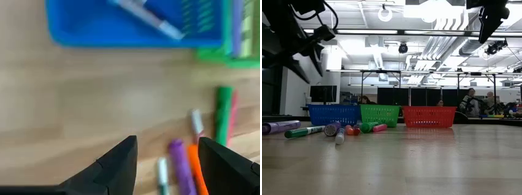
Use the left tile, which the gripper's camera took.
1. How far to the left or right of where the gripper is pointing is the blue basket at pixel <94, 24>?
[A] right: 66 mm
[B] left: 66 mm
[B]
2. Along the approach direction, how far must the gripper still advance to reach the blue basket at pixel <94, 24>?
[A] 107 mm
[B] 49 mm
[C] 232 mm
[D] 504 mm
[A]
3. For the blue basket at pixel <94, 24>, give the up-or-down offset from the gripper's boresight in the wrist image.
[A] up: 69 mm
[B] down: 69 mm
[A]
